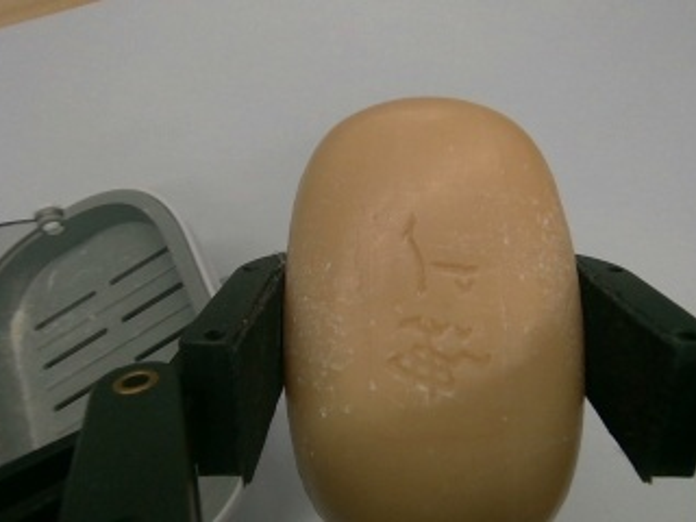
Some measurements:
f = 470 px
Operator: What distance is the spot at (362, 288) from the camera at?
Robot: 7.5 cm
Operator: In terms of distance from the camera, does the spot at (451, 412) exceed the spot at (44, 246)?
Robot: no
Operator: depth from camera for the spot at (475, 264)
Robot: 7.4 cm
Operator: Taking depth into account, what's the distance between the spot at (55, 379) and the spot at (394, 220)?
Robot: 15.0 cm
Operator: What's the length of the vector from the spot at (44, 246) to the spot at (362, 288)?
Robot: 15.5 cm
Operator: What distance is the spot at (55, 379) from the camera at?
Robot: 16.9 cm
Operator: Give me the depth of the spot at (634, 229).
Robot: 22.4 cm
